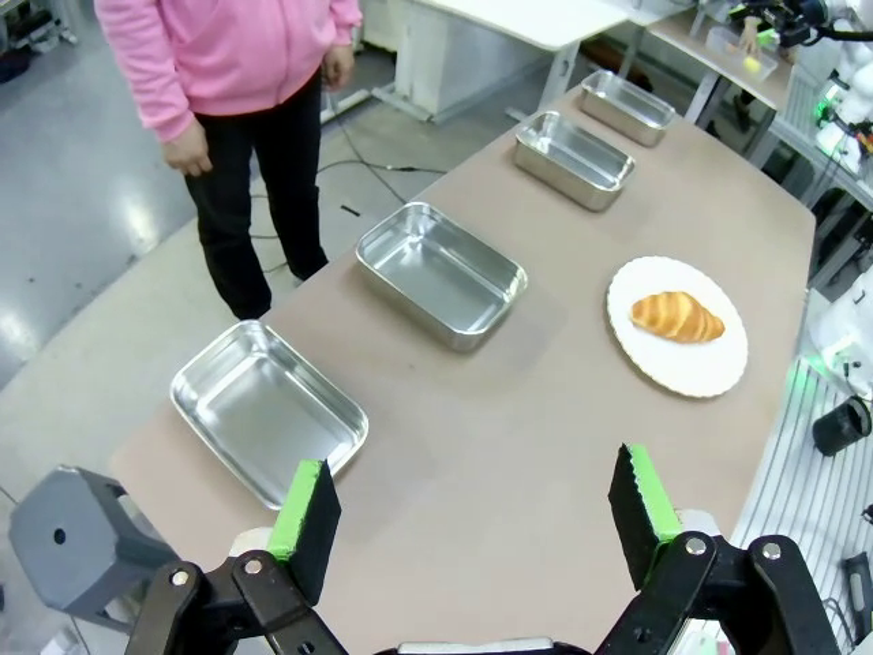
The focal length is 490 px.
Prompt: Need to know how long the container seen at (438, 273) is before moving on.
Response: Around 18.8cm, longest side.

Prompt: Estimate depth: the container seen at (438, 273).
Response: It's 62.0cm away.

